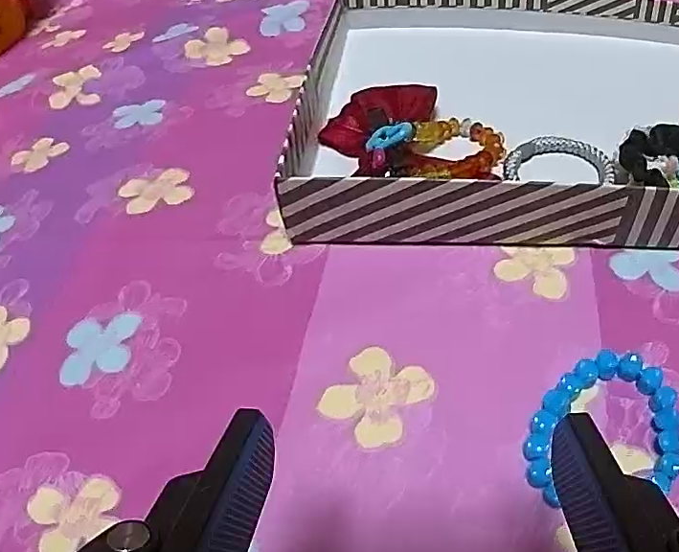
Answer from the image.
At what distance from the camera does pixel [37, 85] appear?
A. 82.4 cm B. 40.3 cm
B. 40.3 cm
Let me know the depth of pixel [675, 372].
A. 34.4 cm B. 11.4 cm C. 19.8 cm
C. 19.8 cm
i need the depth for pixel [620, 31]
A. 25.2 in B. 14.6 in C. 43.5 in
B. 14.6 in
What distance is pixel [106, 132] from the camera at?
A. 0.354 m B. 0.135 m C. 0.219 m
A. 0.354 m
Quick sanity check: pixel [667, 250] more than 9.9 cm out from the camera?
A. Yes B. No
A. Yes
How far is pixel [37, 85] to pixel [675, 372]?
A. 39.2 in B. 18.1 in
B. 18.1 in
